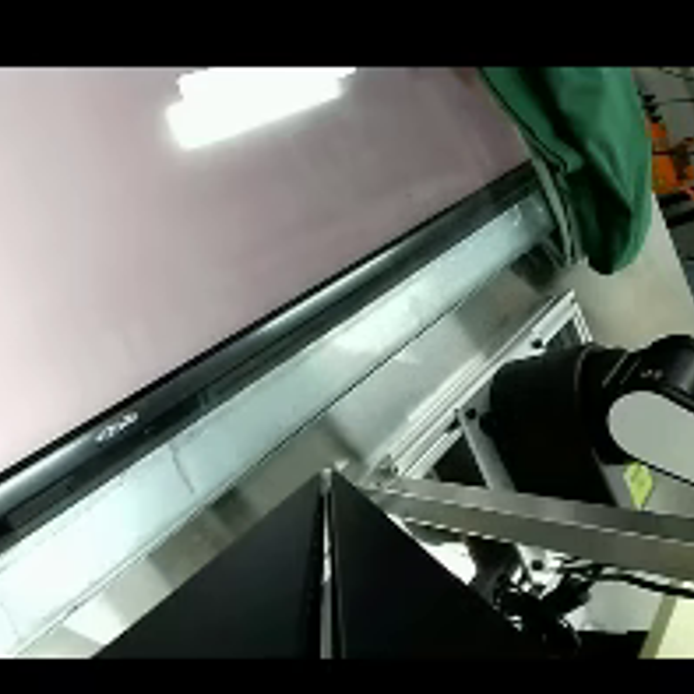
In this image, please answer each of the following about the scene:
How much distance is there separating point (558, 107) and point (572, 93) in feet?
0.059

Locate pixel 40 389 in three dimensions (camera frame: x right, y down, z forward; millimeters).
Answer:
(-146, 20, 398)

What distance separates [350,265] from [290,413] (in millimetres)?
141

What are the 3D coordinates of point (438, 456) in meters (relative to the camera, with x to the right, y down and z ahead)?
(0.062, 0.075, 0.577)

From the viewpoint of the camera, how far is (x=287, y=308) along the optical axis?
0.541 metres

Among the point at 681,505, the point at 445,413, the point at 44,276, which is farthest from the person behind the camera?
the point at 681,505

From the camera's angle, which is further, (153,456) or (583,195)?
(583,195)

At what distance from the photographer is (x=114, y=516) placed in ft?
1.302

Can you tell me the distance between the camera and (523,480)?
0.630 m

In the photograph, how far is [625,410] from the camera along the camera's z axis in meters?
0.549

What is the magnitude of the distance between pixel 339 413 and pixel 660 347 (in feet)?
0.696

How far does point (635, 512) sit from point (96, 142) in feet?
1.057

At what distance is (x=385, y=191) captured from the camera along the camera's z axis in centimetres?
64.3

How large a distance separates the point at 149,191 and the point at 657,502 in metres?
0.643

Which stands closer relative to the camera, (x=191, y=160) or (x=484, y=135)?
(x=191, y=160)

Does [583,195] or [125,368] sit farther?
[583,195]

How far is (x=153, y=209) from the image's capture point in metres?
0.468

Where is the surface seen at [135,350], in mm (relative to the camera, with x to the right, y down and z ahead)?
(-111, 2, 442)

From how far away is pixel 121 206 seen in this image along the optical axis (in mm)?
452

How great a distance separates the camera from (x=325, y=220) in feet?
1.909

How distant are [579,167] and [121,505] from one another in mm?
564

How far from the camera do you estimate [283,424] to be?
0.496 meters

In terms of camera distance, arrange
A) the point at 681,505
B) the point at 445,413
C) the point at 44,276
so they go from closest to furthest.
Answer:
the point at 44,276 → the point at 445,413 → the point at 681,505
